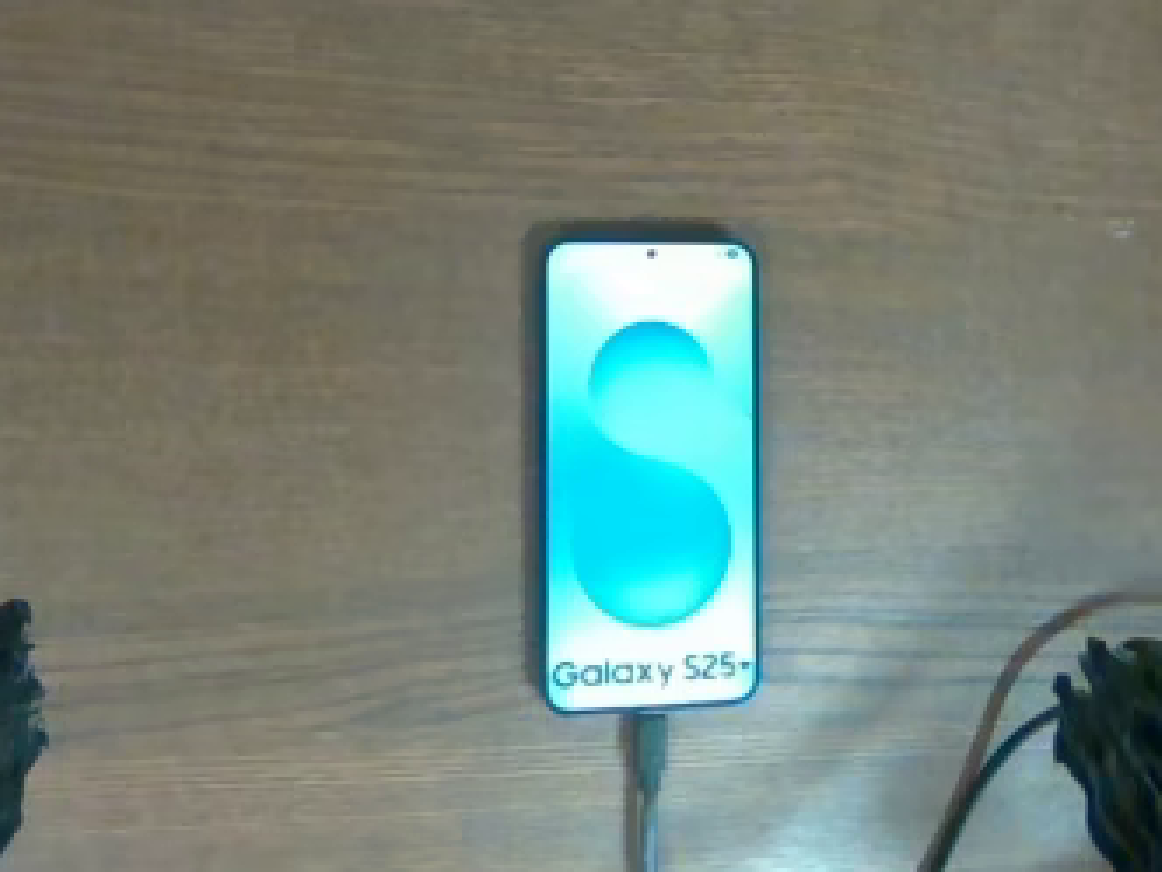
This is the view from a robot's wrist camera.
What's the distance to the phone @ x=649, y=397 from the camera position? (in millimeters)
I'd say 386 millimeters.
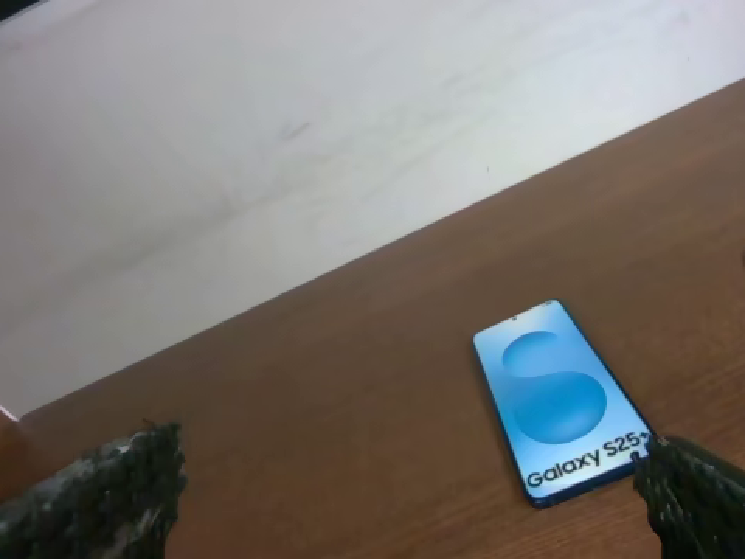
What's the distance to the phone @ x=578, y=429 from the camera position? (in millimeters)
I'd say 293 millimeters.
